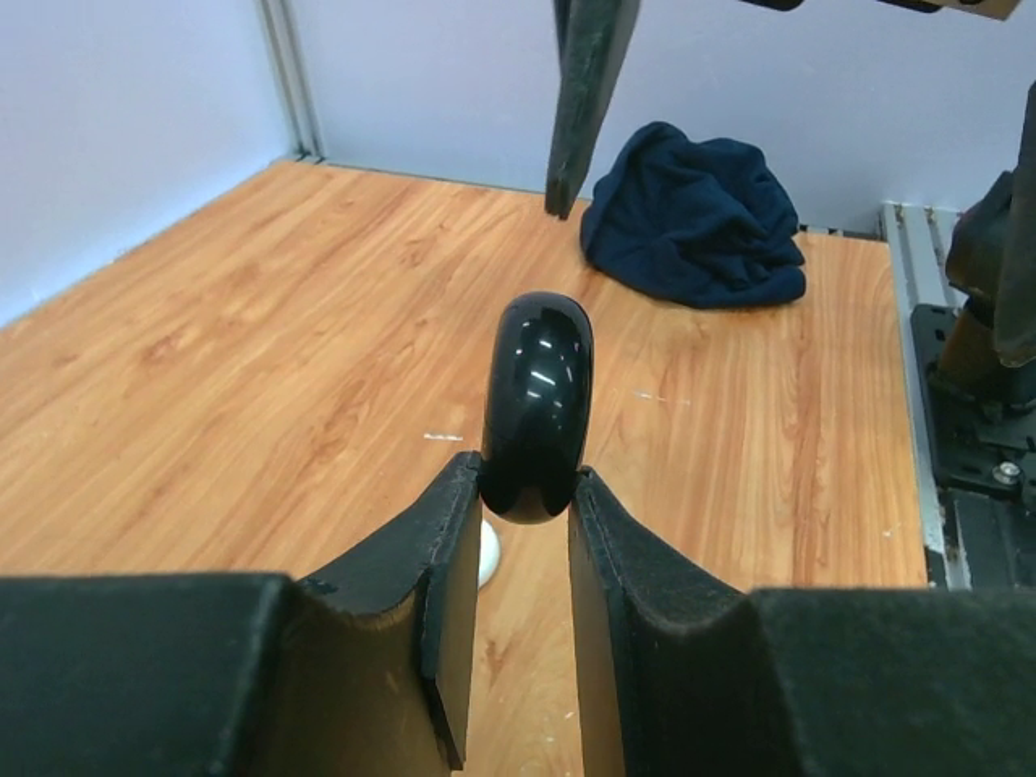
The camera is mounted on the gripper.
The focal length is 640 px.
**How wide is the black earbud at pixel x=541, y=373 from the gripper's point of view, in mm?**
19 mm

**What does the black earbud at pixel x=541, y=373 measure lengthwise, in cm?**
5 cm

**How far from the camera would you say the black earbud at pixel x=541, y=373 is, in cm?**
12 cm

